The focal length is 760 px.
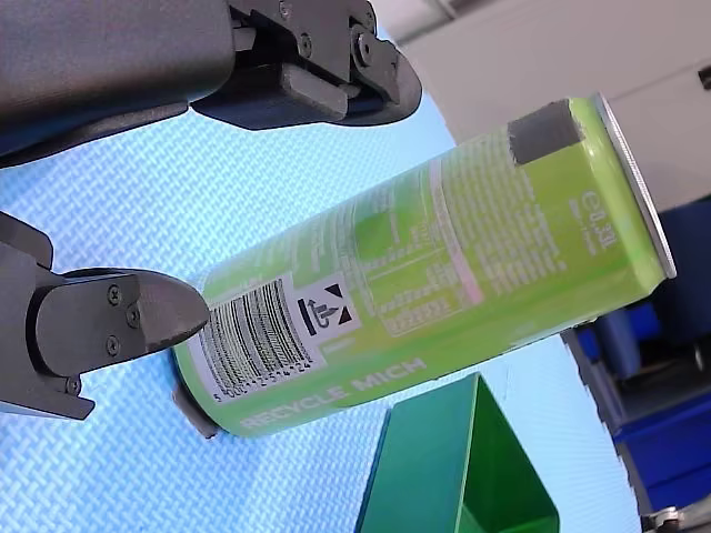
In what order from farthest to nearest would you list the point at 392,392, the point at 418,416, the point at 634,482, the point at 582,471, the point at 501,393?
the point at 634,482
the point at 582,471
the point at 501,393
the point at 418,416
the point at 392,392

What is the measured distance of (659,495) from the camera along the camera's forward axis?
9.669 ft

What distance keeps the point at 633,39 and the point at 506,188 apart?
91.97 inches

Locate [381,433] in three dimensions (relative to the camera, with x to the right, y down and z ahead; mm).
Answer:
(33, 55, 316)

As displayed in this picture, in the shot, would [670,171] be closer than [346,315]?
No

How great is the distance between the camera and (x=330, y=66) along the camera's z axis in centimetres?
12.7

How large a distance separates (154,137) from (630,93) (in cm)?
232.3

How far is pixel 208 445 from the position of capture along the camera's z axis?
22.5 cm

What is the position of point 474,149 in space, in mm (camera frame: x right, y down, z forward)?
(43, -39, 183)

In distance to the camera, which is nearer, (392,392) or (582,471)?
(392,392)

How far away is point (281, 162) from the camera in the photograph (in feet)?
1.092

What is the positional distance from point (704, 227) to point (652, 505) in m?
1.544

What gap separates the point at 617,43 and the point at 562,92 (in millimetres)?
276

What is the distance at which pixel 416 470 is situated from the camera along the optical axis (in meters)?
0.282

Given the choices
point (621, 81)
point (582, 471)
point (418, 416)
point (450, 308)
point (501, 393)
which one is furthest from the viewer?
point (621, 81)

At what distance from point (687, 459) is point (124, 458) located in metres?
3.208

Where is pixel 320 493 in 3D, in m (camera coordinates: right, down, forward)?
(0.006, 0.068, 0.264)

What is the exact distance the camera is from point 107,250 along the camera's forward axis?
0.718ft

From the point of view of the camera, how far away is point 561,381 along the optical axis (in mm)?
627

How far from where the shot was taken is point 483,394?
1.039ft

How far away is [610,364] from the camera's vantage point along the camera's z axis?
1.970 metres

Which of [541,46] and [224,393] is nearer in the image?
[224,393]

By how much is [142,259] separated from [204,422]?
0.178 feet
